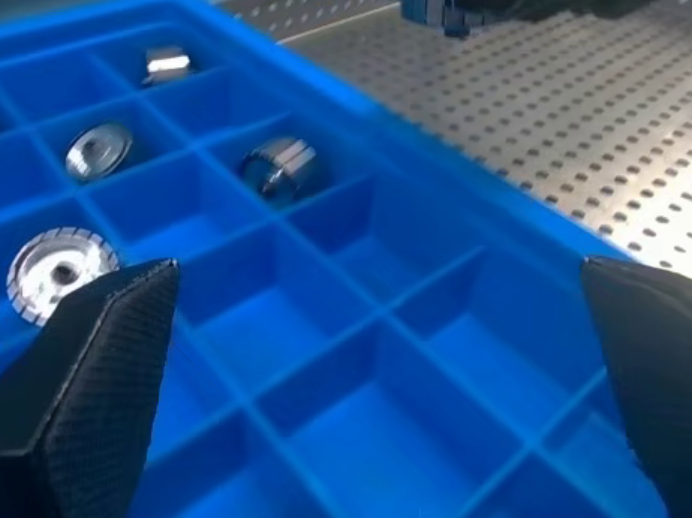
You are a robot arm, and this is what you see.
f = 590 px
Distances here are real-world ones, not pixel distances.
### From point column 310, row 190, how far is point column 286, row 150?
22 mm

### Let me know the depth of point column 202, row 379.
185 mm

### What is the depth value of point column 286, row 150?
258 mm

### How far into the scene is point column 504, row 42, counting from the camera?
440 mm

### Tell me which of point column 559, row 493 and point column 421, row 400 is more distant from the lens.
Point column 421, row 400

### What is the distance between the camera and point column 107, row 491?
72 mm

